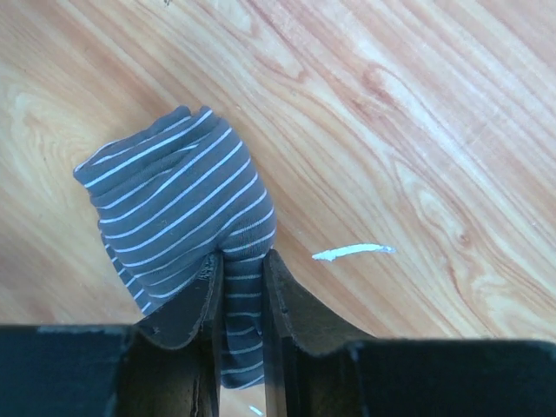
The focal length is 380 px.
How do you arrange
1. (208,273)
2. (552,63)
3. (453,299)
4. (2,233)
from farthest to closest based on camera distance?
(2,233) > (453,299) > (552,63) > (208,273)

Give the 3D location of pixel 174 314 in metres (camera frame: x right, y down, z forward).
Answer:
(-0.023, 0.023, 0.081)

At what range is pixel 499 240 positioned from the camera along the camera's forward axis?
6.11 inches

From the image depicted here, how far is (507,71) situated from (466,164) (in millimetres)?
34

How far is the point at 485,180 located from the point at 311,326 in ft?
0.353

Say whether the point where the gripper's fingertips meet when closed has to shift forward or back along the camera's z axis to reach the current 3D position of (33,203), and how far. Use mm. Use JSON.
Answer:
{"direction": "forward", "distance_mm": 30}

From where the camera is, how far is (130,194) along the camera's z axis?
129 millimetres

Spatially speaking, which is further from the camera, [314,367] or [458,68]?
[458,68]

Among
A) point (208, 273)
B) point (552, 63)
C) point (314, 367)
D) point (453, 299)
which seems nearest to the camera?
point (314, 367)

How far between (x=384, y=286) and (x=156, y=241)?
100 millimetres

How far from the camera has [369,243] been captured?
163 millimetres

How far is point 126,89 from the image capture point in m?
0.154

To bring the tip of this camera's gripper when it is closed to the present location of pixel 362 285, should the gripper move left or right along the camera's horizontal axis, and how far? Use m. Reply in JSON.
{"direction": "right", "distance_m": 0.050}

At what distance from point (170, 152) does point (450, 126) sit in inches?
4.07

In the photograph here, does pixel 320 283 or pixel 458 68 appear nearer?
pixel 458 68

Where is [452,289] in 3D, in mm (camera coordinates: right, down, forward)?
(73, 35, 164)

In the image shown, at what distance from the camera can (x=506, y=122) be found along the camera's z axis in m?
0.141

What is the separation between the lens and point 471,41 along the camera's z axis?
0.134 metres

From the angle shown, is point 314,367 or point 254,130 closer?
point 314,367

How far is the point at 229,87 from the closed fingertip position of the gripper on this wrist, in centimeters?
6.7

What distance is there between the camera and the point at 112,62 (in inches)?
5.97

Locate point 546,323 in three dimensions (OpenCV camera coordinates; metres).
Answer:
(0.112, 0.048, 0.164)

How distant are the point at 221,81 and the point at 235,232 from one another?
62 millimetres

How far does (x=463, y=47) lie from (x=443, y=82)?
0.012 metres

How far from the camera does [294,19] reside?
5.46 inches

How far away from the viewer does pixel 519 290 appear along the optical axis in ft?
0.527

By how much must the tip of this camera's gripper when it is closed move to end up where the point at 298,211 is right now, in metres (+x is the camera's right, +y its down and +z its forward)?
(0.021, -0.018, 0.013)
